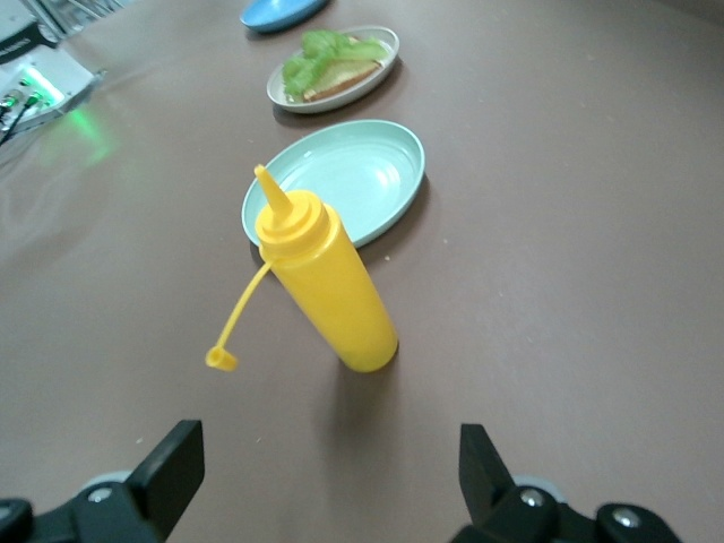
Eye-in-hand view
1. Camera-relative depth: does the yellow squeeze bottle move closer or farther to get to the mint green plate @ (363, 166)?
farther
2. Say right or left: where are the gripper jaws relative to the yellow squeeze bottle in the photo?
right
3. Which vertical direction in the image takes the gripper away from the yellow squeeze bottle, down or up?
down
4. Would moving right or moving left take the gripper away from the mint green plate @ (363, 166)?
left
